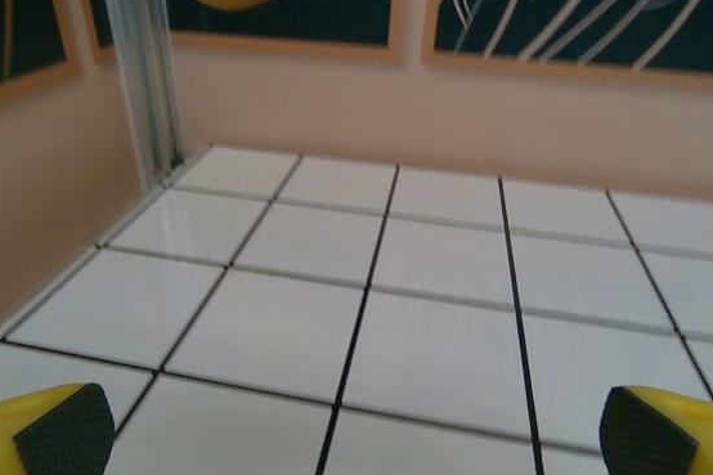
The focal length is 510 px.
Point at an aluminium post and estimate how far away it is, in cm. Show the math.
Position in the image: (139, 40)
Opposite edges: (116, 48), (168, 39)
Apparent size = sqrt((168 - 116)**2 + (48 - 39)**2) = 53 px
True size ~ 5.0 cm
Depth = focal length * true size / apparent size = 510 * 5.0 / 53 = 48.1 cm
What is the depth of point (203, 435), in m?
0.245
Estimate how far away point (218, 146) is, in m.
0.542
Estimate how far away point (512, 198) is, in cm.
46.4
